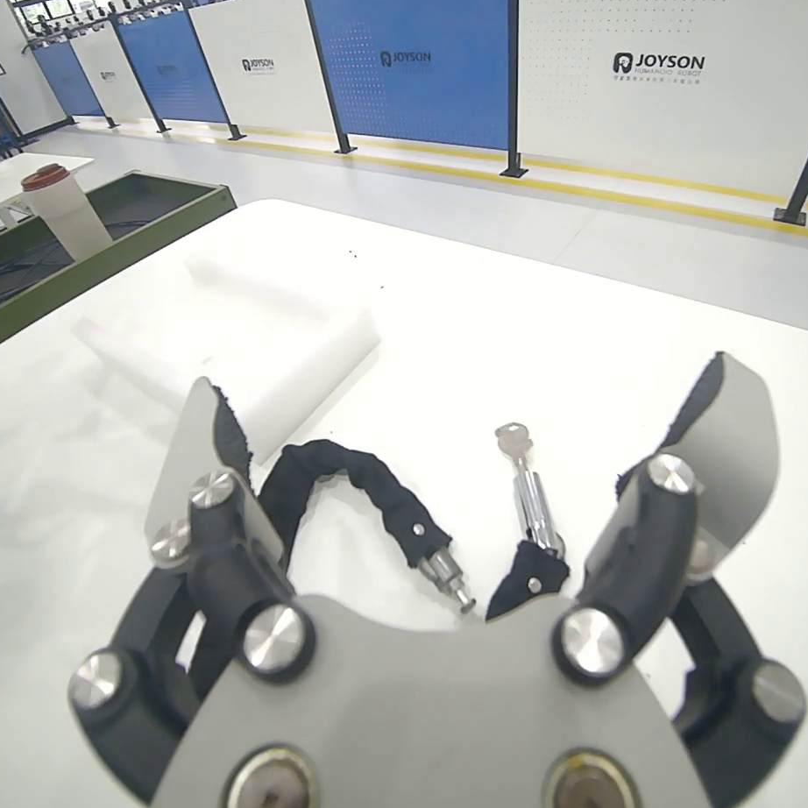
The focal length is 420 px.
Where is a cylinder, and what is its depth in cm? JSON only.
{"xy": [53, 194], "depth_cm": 63.1}
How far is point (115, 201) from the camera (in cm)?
85.7
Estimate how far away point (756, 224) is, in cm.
195.4
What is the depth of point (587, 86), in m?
2.11
